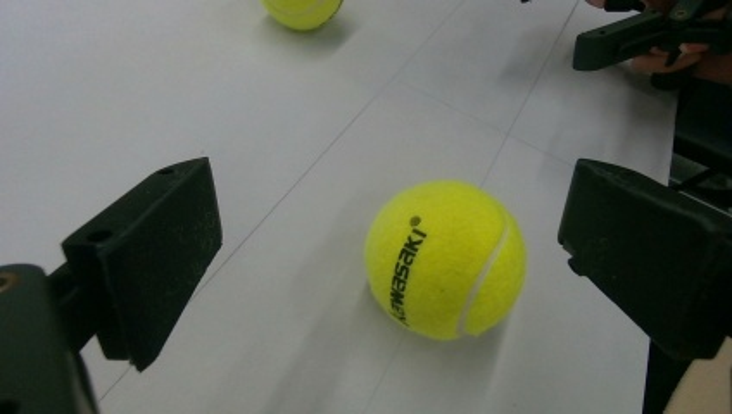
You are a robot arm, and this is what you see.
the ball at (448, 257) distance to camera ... 13.3 cm
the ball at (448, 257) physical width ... 6.3 cm
